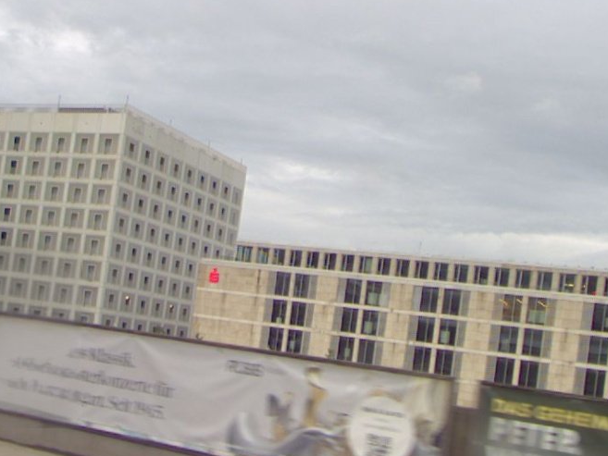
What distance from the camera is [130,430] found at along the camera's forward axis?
7.62 meters

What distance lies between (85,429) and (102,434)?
21 cm

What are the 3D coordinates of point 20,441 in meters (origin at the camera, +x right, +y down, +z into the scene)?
(-2.71, 1.90, 8.11)

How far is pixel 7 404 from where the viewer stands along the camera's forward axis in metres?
8.28

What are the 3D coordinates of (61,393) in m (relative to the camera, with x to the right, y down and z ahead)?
(-2.26, 1.42, 7.92)

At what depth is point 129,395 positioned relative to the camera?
7701 millimetres

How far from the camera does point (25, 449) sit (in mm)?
7852

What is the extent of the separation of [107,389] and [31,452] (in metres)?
0.88

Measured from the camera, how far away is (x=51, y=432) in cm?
797

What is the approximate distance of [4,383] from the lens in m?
8.27

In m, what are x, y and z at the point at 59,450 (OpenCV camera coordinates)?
(-2.28, 1.93, 7.93)

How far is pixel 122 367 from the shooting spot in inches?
307

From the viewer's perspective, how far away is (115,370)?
25.6ft

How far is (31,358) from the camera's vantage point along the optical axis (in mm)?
8194
